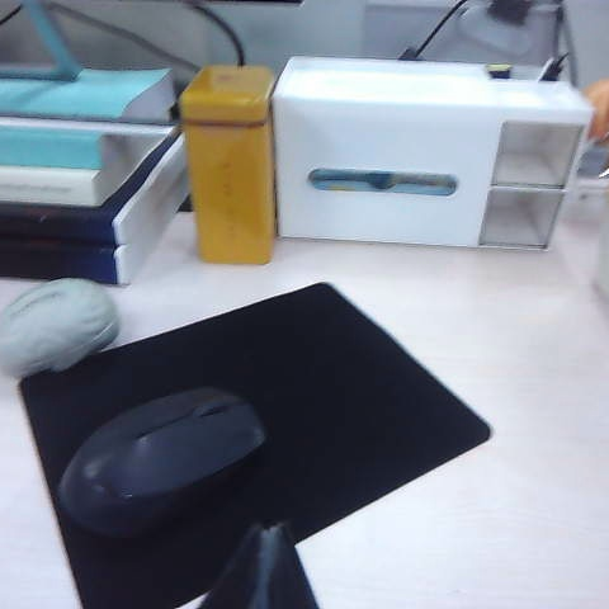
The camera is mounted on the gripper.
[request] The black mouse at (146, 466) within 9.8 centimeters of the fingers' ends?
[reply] Nope
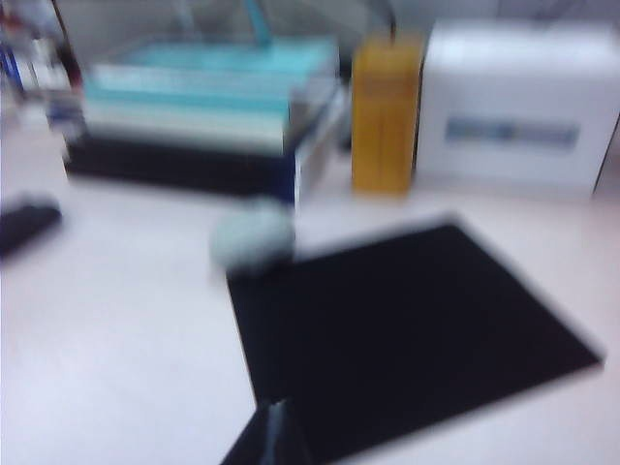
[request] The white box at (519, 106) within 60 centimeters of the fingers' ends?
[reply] Yep
